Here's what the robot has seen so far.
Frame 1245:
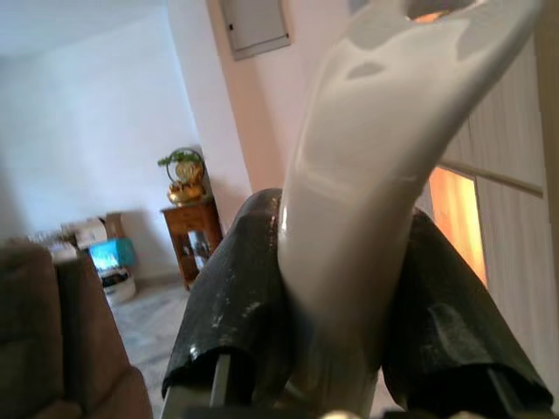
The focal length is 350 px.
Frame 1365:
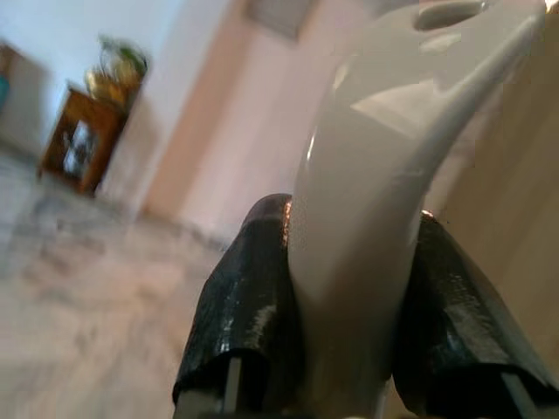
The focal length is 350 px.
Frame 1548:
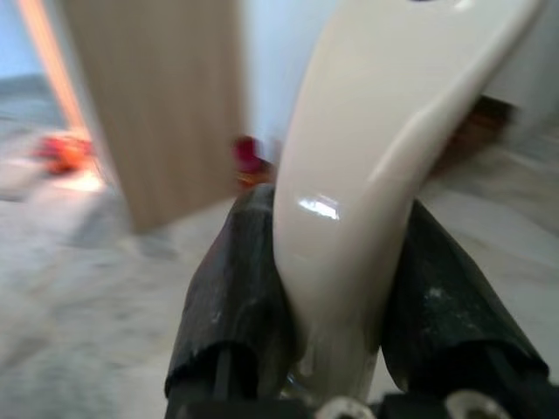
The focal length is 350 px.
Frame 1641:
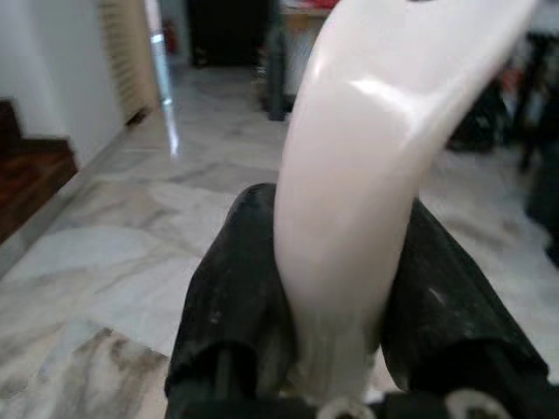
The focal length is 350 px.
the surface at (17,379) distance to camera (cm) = 87
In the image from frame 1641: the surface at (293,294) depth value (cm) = 7
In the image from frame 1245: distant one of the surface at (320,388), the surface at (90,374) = surface at (90,374)
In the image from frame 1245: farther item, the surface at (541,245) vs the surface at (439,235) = surface at (541,245)
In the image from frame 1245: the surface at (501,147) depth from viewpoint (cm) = 96
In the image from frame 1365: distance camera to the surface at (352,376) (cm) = 6
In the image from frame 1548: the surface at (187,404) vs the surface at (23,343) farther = surface at (23,343)
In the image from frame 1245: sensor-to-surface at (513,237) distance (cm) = 96
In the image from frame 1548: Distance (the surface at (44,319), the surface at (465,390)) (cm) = 111
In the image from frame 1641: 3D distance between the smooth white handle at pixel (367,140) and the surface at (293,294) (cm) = 4
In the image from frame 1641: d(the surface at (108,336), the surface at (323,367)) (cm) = 108
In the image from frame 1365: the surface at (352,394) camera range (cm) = 7
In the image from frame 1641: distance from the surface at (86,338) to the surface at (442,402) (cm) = 110
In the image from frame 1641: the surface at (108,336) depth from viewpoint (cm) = 97
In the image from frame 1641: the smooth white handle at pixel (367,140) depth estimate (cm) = 8
